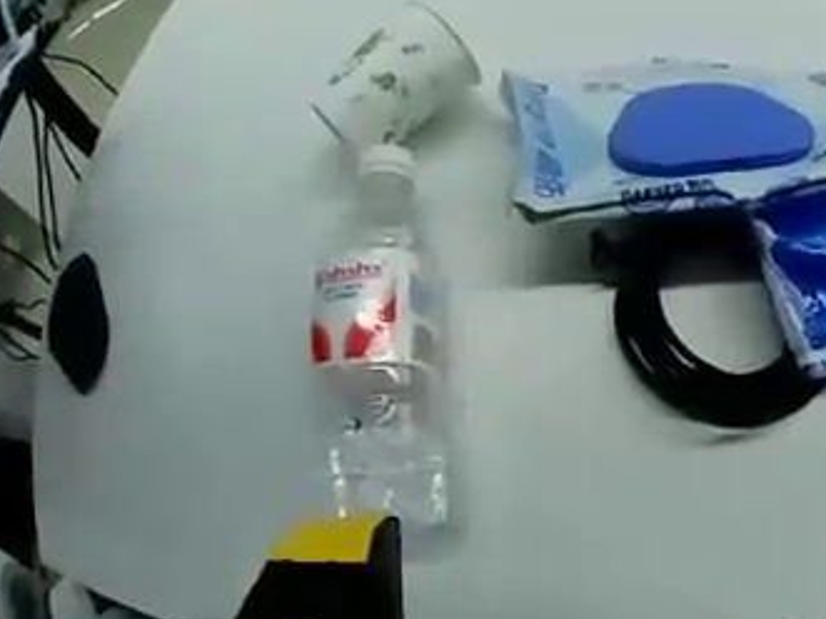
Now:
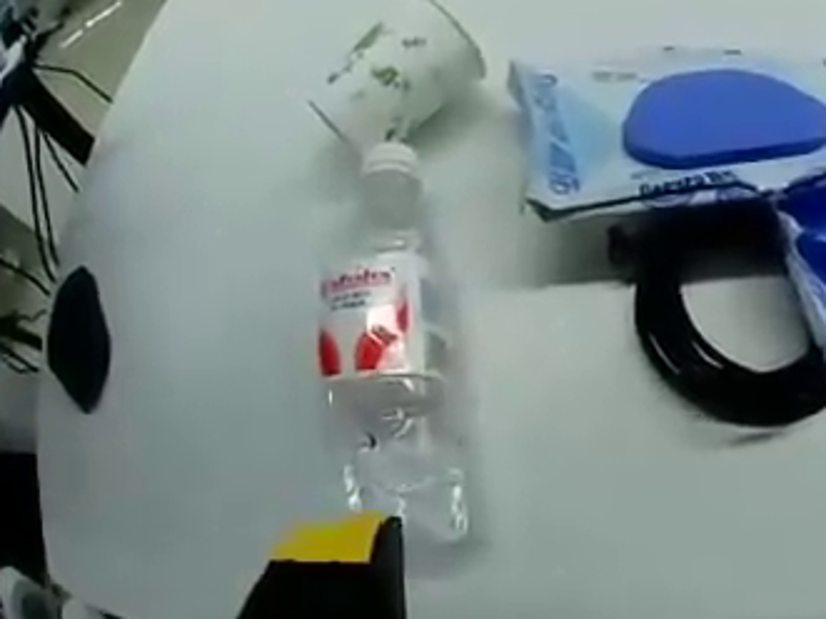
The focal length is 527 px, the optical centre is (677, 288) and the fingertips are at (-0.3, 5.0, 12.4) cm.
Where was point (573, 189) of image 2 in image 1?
[558, 193]
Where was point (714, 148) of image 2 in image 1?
[697, 158]
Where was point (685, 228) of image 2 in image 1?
[664, 233]
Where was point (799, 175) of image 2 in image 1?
[776, 185]
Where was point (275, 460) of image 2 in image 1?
[266, 444]
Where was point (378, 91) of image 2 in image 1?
[376, 95]
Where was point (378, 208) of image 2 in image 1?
[373, 207]
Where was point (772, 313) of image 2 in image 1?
[750, 317]
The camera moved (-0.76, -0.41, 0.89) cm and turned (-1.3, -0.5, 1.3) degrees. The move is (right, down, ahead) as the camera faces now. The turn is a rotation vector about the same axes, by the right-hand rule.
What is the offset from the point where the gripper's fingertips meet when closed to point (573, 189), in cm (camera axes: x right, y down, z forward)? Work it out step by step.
Match in image 1: (558, 193)
Lens distortion: too large to triangulate
Depth ≈ 21.7 cm
Right of the camera ≈ -4.4 cm
Down from the camera ≈ -4.2 cm
From the fingertips = (right, down, depth) - fingertips = (-4.4, -4.2, 21.7) - (-0.3, 5.0, 12.4) = (-4.1, -9.2, 9.3) cm
Would the fingertips close on that exact spot? no
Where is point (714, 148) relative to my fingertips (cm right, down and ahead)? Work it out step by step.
Match in image 1: (697, 158)
Lens distortion: too large to triangulate
Depth ≈ 23.6 cm
Right of the camera = (x - centre x) × depth / focal length = (714 - 677) × 23.6 / 527 = 1.7 cm
Down from the camera = (y - centre y) × depth / focal length = (148 - 288) × 23.6 / 527 = -6.3 cm
From the fingertips = (right, down, depth) - fingertips = (1.7, -6.3, 23.6) - (-0.3, 5.0, 12.4) = (2.0, -11.3, 11.2) cm
Would the fingertips close on that exact spot? no
